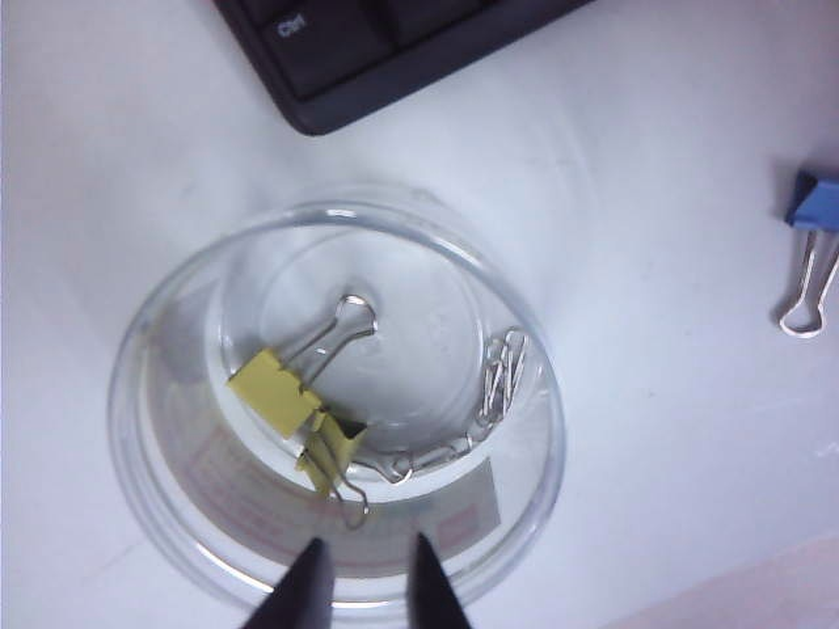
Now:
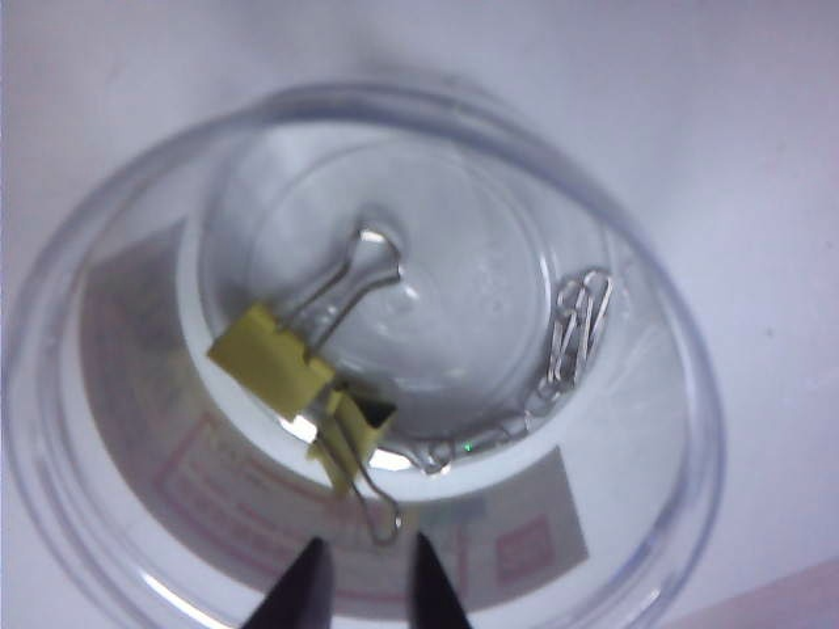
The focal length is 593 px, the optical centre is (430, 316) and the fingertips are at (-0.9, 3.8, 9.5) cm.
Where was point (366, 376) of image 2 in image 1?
[345, 402]
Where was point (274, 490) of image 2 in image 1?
[269, 488]
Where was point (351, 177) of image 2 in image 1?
[340, 253]
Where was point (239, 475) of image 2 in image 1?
[242, 474]
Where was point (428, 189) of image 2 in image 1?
[396, 266]
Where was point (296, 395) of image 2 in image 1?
[292, 417]
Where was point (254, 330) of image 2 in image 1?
[263, 367]
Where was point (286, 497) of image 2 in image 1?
[278, 493]
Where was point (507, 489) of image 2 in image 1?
[450, 490]
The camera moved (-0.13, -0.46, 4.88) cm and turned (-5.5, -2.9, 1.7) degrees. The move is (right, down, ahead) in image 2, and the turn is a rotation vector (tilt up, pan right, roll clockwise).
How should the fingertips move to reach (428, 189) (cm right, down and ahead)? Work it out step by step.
In image 1: (396, 266)
Lens distortion: small
Without the rotation = (396, 266) rotated by (5.5, 2.9, -1.7) degrees = (423, 209)
Shift in y = 209 - 189 = 20 px
Pixels from centre = 209 - 316 = -107 px
Depth = (focal length · move down - pixels from centre · move ahead) / shift = (593 · (-0.46) - (-107) · 4.88) / 20 = (-272.78 - (-522.16)) / 20 = 249.38 / 20 = 12.5 cm
Right of the camera = (x - centre x) · depth / focal length = (428 - 430) · 12.5 / 593 = 0.0 cm
Down from the camera = (y - centre y) · depth / focal length = (189 - 316) · 12.5 / 593 = -2.7 cm
Offset = (right, down, depth) - fingertips = (0.0, -2.7, 12.5) - (-0.9, 3.8, 9.5) = (0.9, -6.5, 3.0) cm
Would closing now pinch that exact spot? no
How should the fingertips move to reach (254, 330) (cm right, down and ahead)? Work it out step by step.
In image 1: (263, 367)
Lens distortion: small
Without the rotation = (263, 367) rotated by (5.5, 2.9, -1.7) degrees = (296, 314)
Shift in x = 296 - 254 = 42 px
Pixels from centre = 296 - 430 = -134 px
Depth = (focal length · move right - pixels from centre · move ahead) / shift = (593 · (-0.13) - (-134) · 4.88) / 42 = (-77.09 - (-653.92)) / 42 = 576.83 / 42 = 13.7 cm
Right of the camera = (x - centre x) · depth / focal length = (254 - 430) · 13.7 / 593 = -4.1 cm
Down from the camera = (y - centre y) · depth / focal length = (330 - 316) · 13.7 / 593 = 0.3 cm
Offset = (right, down, depth) - fingertips = (-4.1, 0.3, 13.7) - (-0.9, 3.8, 9.5) = (-3.2, -3.5, 4.2) cm
Would closing now pinch that exact spot? no
